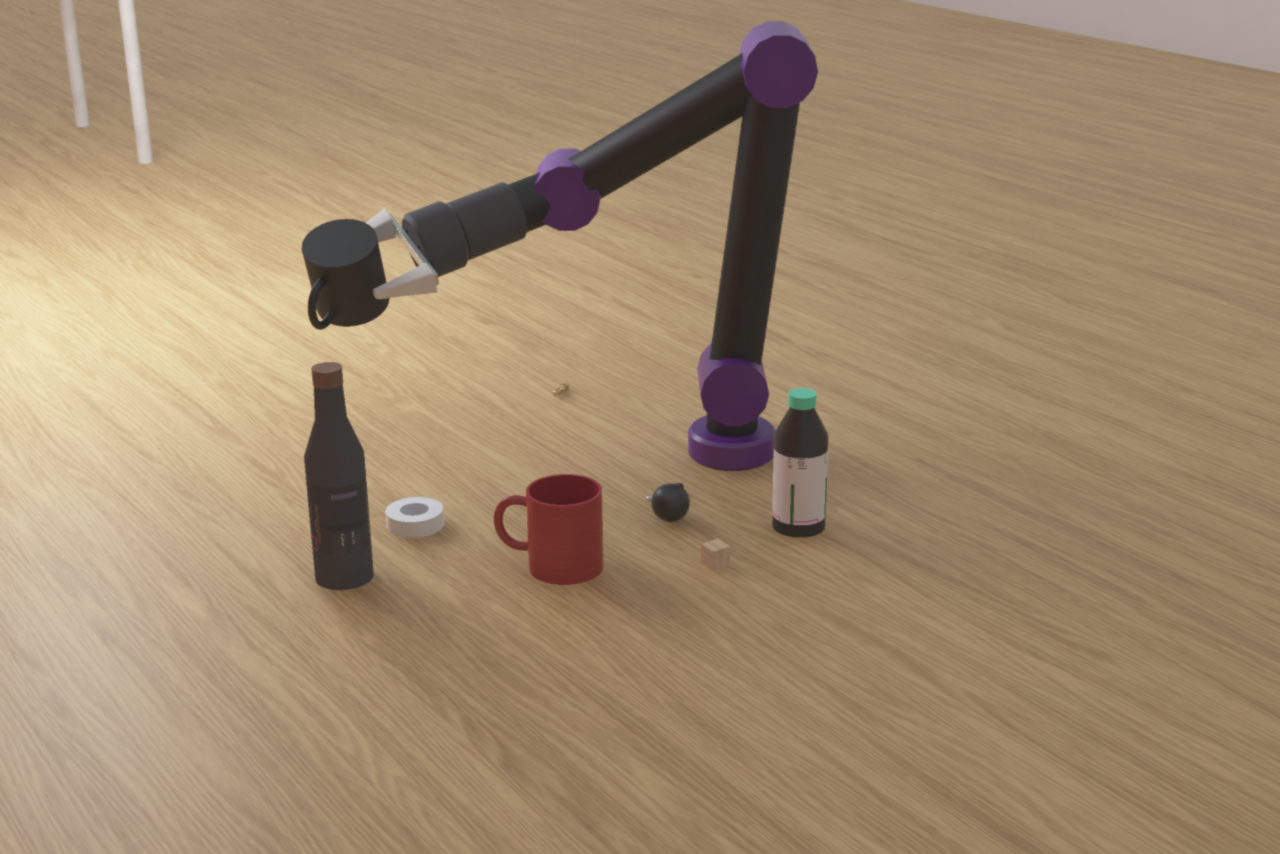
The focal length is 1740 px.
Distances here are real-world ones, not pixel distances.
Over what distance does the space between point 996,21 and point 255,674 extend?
11.853 feet

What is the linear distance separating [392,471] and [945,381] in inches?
29.17

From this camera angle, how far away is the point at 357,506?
1739 millimetres

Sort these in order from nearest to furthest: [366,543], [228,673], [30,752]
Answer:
[30,752], [228,673], [366,543]

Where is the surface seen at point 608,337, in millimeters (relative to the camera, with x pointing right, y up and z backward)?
(-44, 126, -2444)

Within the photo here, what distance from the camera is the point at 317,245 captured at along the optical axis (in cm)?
193.8

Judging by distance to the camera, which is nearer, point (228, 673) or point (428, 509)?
point (228, 673)

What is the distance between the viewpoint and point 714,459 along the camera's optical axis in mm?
2019

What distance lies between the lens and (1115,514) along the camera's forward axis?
6.263 feet

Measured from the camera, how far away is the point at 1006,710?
5.074 ft

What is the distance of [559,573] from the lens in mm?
1766

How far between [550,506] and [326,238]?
1.452 feet

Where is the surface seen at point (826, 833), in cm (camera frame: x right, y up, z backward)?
(14.8, -32.4, -138.3)

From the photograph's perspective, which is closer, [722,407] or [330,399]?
[330,399]

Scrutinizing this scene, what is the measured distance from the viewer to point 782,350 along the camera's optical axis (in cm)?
239.0

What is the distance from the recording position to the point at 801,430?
1822 mm

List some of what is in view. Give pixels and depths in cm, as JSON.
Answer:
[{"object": "mug", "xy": [559, 528], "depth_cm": 174.6}, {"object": "cube", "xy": [715, 554], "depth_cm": 179.1}]

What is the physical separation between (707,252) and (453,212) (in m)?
0.889
